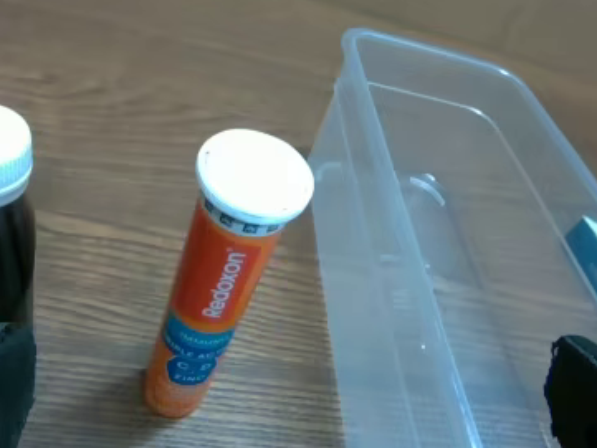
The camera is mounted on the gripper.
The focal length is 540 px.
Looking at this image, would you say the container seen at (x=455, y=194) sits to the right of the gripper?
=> Yes
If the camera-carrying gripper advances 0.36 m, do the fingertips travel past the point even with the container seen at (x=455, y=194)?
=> Yes
